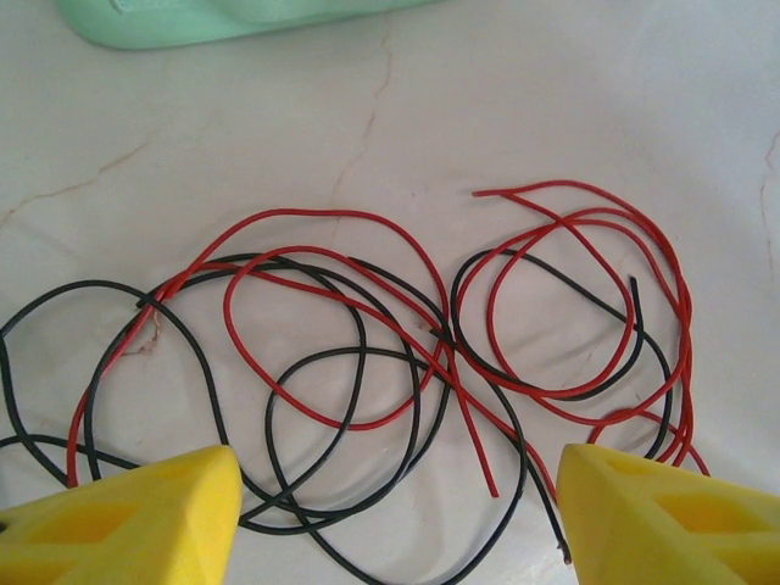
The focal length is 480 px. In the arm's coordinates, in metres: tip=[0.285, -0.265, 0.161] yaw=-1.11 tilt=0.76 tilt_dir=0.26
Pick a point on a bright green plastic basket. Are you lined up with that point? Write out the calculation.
Bright green plastic basket: at (115, 23)
Spot straight below the gripper: (343, 449)
Error right in the picture ≈ -0.121 m
Error up in the picture ≈ 0.204 m
Picture right, in the arm's axes = (cos(yaw), sin(yaw)) = (cos(-1.11), sin(-1.11)) = (0.445, -0.896)
Picture up, in the arm's axes = (-sin(yaw), cos(yaw)) = (0.896, 0.445)
Move = error right * picture right + error up * picture up = -0.121 * (0.445, -0.896) + 0.204 * (0.896, 0.445) = (0.129, 0.199) m
New position = tip + move = (0.285, -0.265) + (0.129, 0.199) = (0.414, -0.066) m
Length of the move = sqrt(0.129^2 + 0.199^2) = 0.237 m
Lined up (within 0.02 m)? 0.237 >= 0.02, so no
